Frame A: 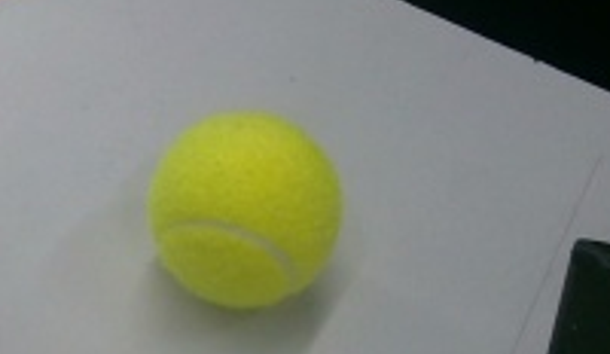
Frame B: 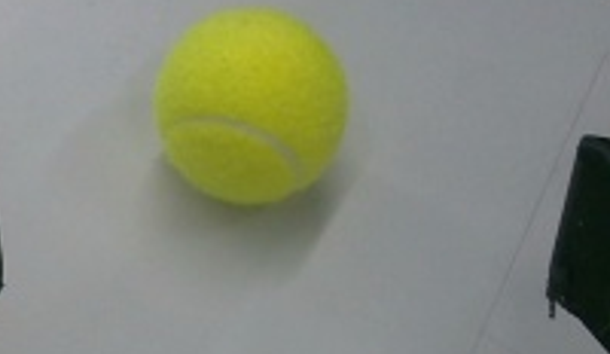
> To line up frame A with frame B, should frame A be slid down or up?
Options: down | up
up
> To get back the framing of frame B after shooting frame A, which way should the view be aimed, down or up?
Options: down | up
down
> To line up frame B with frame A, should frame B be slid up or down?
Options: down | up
down
